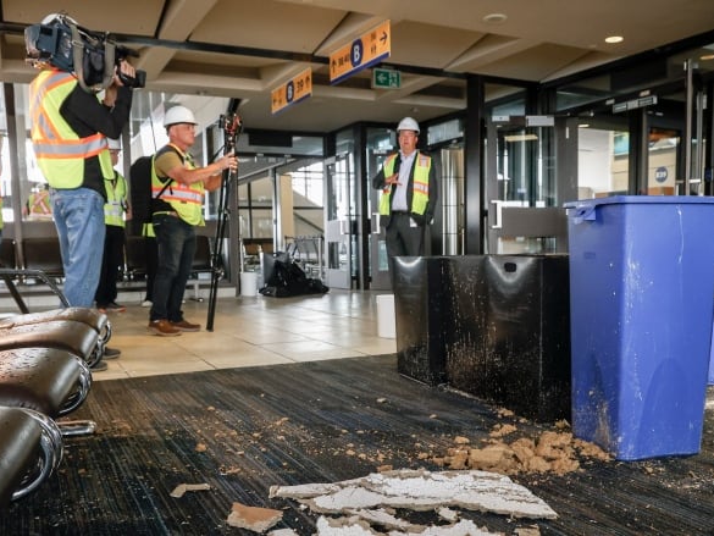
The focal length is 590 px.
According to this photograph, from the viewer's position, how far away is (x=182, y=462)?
5.25 feet

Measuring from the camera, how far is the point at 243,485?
1.44m

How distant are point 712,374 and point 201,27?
15.3 ft

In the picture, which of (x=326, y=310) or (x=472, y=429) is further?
(x=326, y=310)

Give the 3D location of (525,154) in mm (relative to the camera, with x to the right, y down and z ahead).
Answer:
(1924, -1301, 6864)

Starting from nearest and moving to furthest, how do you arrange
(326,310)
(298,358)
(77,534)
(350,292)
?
(77,534), (298,358), (326,310), (350,292)

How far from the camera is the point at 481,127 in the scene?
6.71 m

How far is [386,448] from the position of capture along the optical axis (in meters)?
1.72

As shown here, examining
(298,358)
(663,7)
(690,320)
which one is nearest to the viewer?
(690,320)

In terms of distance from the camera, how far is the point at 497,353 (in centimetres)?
217

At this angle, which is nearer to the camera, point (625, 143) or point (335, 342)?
point (335, 342)

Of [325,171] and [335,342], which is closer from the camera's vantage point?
[335,342]

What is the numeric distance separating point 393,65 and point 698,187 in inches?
120

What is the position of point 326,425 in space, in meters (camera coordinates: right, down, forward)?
(-0.10, 0.52, 1.95)

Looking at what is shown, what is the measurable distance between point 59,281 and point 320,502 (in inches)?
261

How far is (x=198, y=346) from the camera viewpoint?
356cm

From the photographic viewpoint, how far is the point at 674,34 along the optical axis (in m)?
5.24

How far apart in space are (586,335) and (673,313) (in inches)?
9.0

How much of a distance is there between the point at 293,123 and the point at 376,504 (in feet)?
26.0

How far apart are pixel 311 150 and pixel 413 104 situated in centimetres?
281

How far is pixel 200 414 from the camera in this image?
208cm

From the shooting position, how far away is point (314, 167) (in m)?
18.1

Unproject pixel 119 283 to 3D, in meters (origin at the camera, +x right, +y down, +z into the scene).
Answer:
(-2.92, 0.19, 7.10)
